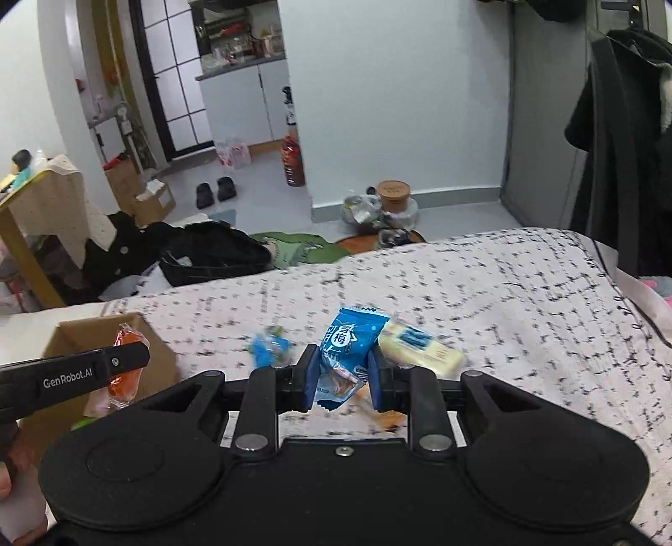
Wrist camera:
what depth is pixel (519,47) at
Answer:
870 mm
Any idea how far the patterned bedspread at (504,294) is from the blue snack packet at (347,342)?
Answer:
246 mm
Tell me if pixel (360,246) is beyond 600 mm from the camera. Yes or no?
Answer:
Yes
